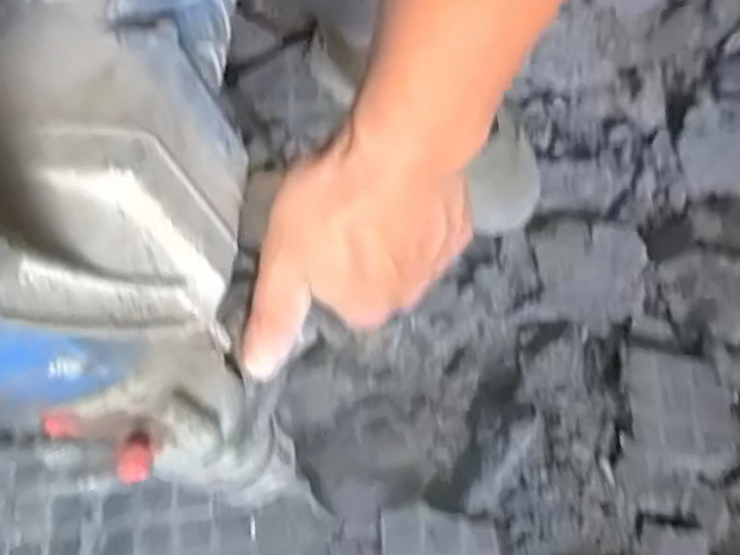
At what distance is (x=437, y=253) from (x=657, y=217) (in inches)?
14.67

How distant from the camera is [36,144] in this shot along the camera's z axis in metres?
0.25

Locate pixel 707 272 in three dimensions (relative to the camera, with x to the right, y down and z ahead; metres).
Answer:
(0.272, -0.004, 0.620)

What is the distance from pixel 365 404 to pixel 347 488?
6.6 centimetres

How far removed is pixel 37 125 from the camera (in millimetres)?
255

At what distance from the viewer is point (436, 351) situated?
607 mm

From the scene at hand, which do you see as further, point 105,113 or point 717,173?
point 717,173

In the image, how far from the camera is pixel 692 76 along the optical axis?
740 millimetres

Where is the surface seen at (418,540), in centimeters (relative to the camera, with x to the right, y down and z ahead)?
(3.4, 18.5, 54.0)

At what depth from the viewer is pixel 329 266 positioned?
13.11 inches

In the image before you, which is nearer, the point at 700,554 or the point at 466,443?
the point at 700,554

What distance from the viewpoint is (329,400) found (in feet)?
1.97

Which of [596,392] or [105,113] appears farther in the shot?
[596,392]

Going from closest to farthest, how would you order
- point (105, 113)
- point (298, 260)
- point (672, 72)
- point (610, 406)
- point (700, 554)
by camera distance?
point (105, 113) → point (298, 260) → point (700, 554) → point (610, 406) → point (672, 72)

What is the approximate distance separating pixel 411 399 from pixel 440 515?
0.10m

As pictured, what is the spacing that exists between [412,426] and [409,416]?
1.2 cm

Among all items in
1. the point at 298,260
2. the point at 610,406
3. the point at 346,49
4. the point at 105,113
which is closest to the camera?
the point at 105,113

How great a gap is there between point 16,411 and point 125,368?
0.38 meters

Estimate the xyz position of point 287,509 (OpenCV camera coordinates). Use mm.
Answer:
(-60, 168, 554)

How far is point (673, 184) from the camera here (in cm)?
67.1

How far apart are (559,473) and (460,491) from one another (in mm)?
74

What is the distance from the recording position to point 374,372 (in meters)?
0.61

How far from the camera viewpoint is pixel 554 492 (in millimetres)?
561
